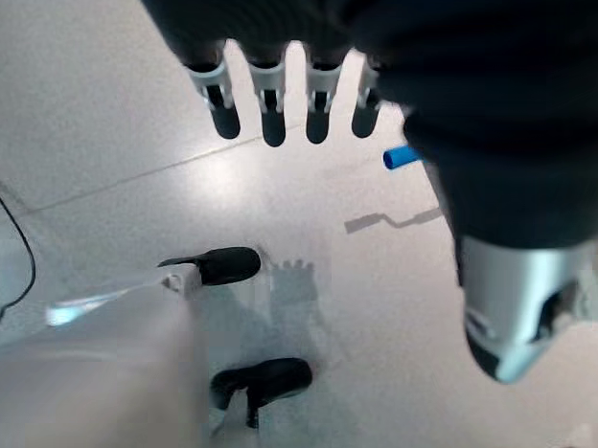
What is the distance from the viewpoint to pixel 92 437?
8.6cm

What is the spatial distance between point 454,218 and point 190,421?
0.568 feet

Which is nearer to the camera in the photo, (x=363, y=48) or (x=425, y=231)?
(x=363, y=48)

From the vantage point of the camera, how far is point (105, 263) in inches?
22.67

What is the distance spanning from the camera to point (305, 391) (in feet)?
1.940

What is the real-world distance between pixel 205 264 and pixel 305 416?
14.44 inches

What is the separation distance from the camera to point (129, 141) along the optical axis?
0.606 m

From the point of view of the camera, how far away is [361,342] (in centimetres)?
62.4

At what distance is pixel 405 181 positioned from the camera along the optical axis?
0.673 metres

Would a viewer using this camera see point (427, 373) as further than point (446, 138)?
Yes

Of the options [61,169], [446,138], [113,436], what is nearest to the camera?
[446,138]

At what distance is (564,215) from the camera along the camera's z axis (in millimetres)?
65

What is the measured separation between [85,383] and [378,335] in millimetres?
611

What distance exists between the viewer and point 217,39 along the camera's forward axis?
0.293 ft

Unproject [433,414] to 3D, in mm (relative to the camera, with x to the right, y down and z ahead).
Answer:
(296, 422, 630)

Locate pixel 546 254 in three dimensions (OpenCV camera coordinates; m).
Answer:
(0.055, 0.007, 0.065)

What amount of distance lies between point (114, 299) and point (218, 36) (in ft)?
0.800

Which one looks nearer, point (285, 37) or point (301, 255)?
point (285, 37)

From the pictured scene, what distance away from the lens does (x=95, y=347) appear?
12.8 cm

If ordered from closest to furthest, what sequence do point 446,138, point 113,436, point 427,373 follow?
point 446,138
point 113,436
point 427,373

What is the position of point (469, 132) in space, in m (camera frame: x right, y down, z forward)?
(0.035, -0.019, 0.062)

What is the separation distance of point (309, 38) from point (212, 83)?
0.066 meters

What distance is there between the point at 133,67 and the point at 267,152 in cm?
30.9
